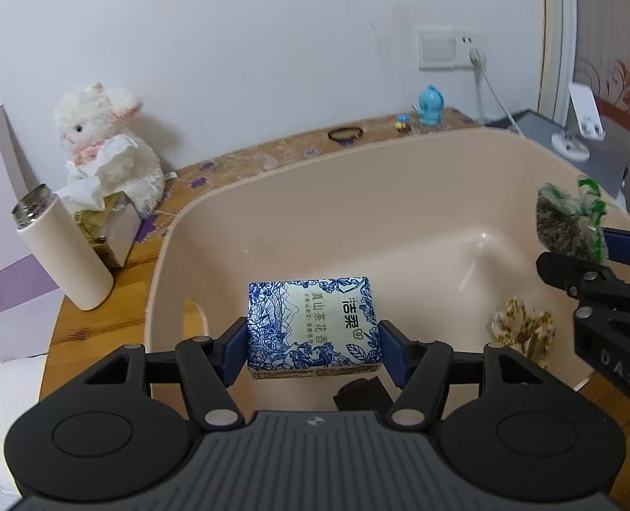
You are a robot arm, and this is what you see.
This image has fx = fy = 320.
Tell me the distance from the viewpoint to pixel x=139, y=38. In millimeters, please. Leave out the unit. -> 358
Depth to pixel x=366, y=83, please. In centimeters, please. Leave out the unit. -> 51.8
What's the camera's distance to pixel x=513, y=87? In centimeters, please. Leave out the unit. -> 57.9
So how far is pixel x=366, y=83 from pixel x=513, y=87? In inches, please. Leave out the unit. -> 15.8
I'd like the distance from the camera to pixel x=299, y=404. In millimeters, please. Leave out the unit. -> 216
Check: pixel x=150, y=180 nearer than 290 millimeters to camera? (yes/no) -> no
